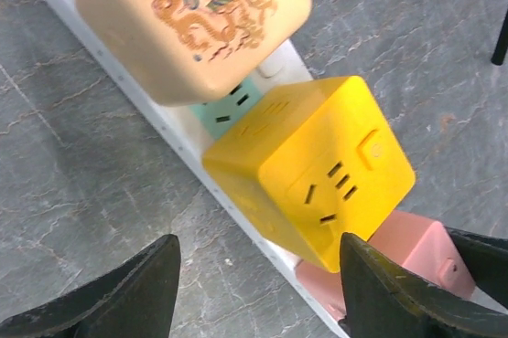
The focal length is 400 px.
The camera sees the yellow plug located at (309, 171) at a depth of 145mm.
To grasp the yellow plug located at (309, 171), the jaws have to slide right.
